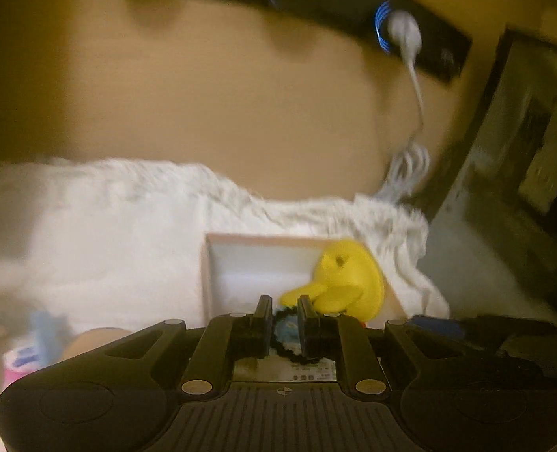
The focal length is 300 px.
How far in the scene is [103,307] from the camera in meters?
0.261

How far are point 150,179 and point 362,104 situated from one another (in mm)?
277

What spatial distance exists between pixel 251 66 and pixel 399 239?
0.970 feet

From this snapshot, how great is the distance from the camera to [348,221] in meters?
0.390

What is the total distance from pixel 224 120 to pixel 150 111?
0.289 feet

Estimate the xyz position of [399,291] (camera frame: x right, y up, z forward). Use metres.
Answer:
(0.165, -0.090, 0.373)

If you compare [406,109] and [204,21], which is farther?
[406,109]

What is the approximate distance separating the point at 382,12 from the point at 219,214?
1.016 ft

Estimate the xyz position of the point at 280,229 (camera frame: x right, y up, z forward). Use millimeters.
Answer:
(2, -5, 386)

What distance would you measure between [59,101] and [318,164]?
345 mm

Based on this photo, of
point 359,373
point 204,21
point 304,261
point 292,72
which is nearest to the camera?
point 359,373

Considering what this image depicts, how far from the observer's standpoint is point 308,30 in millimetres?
277

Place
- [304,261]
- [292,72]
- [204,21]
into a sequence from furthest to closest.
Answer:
1. [304,261]
2. [292,72]
3. [204,21]

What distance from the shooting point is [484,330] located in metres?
0.185

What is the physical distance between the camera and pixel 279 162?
1.221ft

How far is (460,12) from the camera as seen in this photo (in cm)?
26.3

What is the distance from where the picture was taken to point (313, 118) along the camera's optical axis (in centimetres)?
34.6

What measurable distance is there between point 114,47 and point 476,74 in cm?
49.2

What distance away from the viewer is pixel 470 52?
1.000 ft

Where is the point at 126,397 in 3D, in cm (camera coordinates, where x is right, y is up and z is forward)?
(-3.5, -3.9, 5.2)

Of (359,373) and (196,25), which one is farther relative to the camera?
(196,25)

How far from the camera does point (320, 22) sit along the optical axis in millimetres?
272
